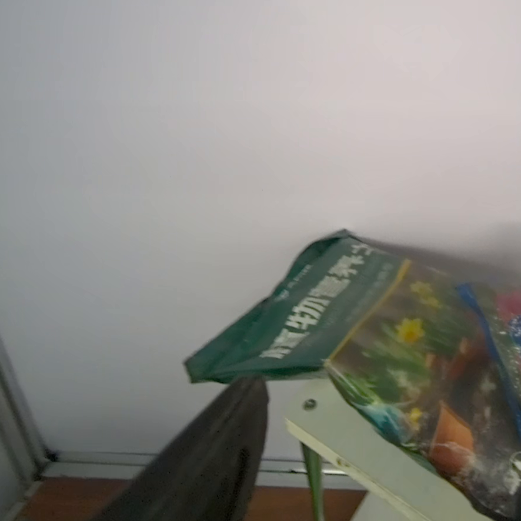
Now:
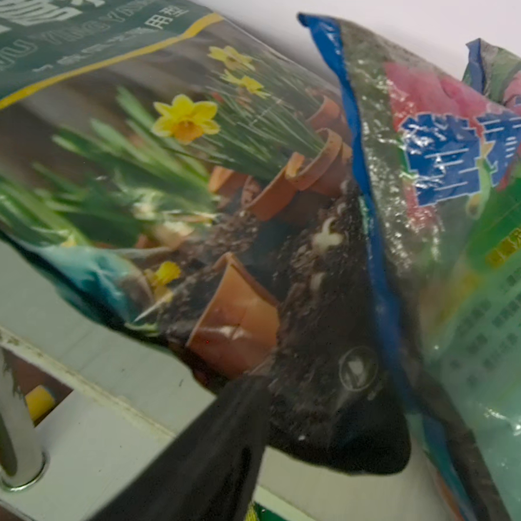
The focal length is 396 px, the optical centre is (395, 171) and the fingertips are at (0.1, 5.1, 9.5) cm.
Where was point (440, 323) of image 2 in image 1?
out of view
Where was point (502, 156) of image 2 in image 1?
out of view
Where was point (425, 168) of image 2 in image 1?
out of view
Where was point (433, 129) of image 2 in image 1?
out of view
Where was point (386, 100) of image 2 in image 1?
[498, 313]
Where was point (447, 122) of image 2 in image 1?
out of view
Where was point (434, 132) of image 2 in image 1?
out of view
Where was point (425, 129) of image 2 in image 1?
[519, 322]
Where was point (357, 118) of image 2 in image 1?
[486, 325]
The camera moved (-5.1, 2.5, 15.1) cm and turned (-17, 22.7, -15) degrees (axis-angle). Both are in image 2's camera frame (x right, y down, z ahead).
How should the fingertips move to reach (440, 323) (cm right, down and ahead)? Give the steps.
Match in image 1: out of view, so can't triangulate
Depth ≈ 12.8 cm
Right of the camera ≈ 1.4 cm
Down from the camera ≈ 4.6 cm
Offset = (right, down, depth) - fingertips = (1.4, 4.6, 12.8) - (0.1, 5.1, 9.5) = (1.3, -0.5, 3.3) cm
Is that point where the fingertips would close? no
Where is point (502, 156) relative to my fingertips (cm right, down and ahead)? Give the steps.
Match in image 1: out of view, so can't triangulate
Depth ≈ 14.6 cm
Right of the camera = (x - centre x) · depth / focal length = (502 - 395) · 14.6 / 396 = 3.9 cm
Down from the camera = (y - centre y) · depth / focal length = (156 - 171) · 14.6 / 396 = -0.6 cm
Offset = (right, down, depth) - fingertips = (3.9, -0.6, 14.6) - (0.1, 5.1, 9.5) = (3.8, -5.7, 5.1) cm
Is that point where the fingertips would close? no
